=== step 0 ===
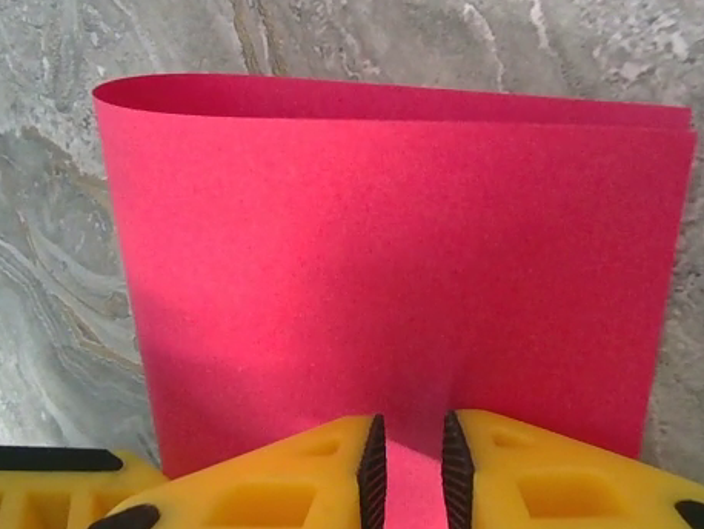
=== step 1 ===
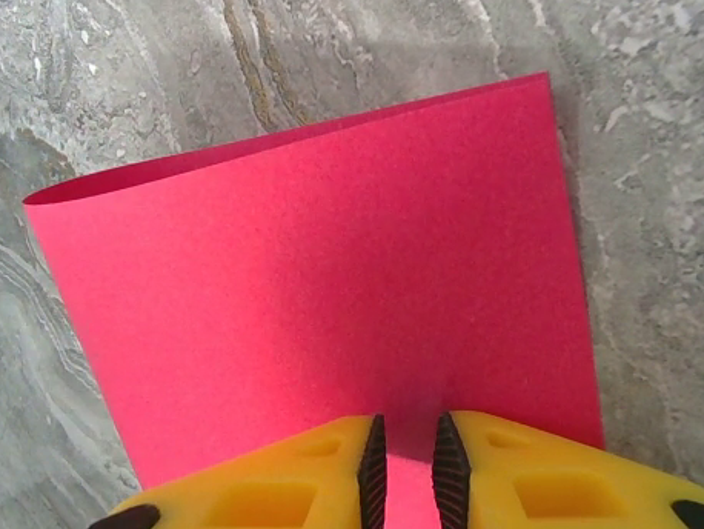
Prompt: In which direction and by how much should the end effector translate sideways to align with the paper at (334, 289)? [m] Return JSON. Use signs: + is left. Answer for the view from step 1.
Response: {"left_m": 0.012}

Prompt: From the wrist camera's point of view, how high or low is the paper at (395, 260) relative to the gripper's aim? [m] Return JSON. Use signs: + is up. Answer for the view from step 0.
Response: {"up_m": 0.030}

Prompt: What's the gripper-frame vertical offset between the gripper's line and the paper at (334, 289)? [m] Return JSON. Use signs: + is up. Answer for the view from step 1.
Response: {"up_m": 0.025}

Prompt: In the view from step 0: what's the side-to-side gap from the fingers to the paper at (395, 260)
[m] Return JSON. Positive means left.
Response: {"left_m": 0.003}

